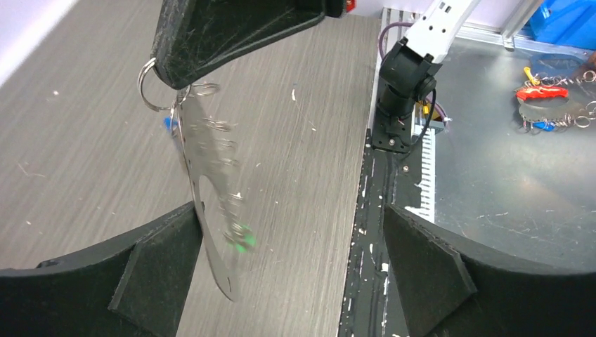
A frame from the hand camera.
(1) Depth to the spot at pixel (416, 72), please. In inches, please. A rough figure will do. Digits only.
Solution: 18
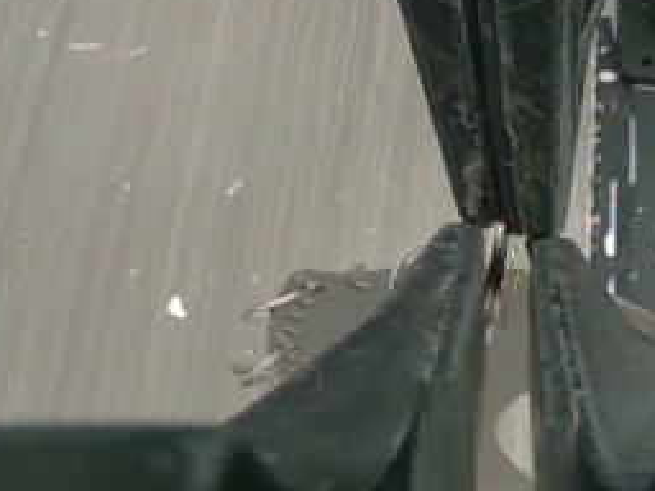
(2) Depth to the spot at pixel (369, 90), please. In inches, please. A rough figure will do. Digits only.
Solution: 23
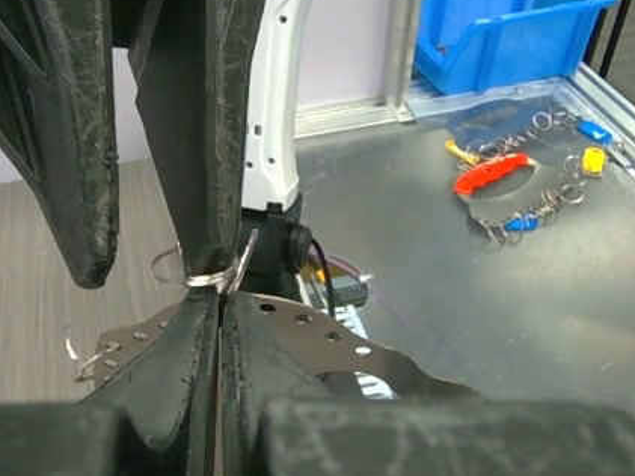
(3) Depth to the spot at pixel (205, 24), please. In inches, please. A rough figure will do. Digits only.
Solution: 5
